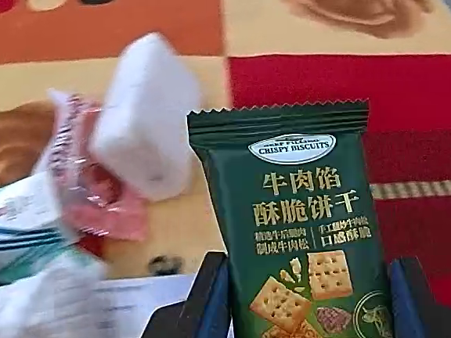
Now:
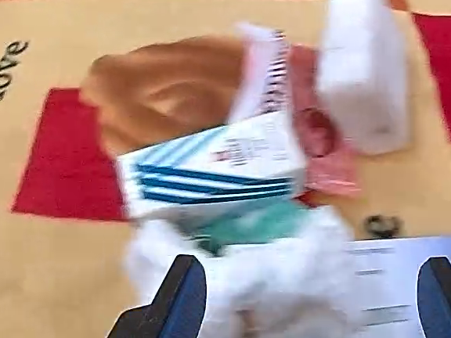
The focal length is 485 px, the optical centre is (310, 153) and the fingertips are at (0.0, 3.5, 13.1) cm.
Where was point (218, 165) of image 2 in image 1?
out of view
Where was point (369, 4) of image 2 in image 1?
[149, 59]
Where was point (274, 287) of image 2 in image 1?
[3, 319]
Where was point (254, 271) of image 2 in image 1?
out of view
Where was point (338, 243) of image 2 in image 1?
[64, 283]
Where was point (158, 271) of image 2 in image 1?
out of view
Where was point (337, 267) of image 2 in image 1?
[55, 303]
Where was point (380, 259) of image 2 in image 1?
[132, 296]
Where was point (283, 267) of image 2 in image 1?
[10, 303]
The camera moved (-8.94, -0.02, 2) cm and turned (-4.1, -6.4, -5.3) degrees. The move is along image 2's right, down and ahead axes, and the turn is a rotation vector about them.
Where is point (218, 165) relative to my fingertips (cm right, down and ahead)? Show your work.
In image 1: out of view, so can't triangulate
Estimated depth ~ 18.6 cm
Right of the camera = (x - centre x) * depth / focal length = (218 - 310) * 18.6 / 485 = -3.5 cm
Down from the camera = (y - centre y) * depth / focal length = (165 - 153) * 18.6 / 485 = 0.5 cm
From the fingertips = (right, down, depth) - fingertips = (-3.5, 0.5, 18.6) - (0.0, 3.5, 13.1) = (-3.5, -3.0, 5.5) cm
Would closing now pinch that exact spot? no
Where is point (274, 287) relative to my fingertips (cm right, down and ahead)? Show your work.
In image 1: (3, 319)
Lens distortion: too large to triangulate
Estimated depth ~ 14.2 cm
Right of the camera = (x - centre x) * depth / focal length = (274 - 310) * 14.2 / 485 = -1.1 cm
Down from the camera = (y - centre y) * depth / focal length = (287 - 153) * 14.2 / 485 = 3.9 cm
From the fingertips = (right, down, depth) - fingertips = (-1.1, 3.9, 14.2) - (0.0, 3.5, 13.1) = (-1.1, 0.4, 1.1) cm
Would closing now pinch that exact spot? maybe
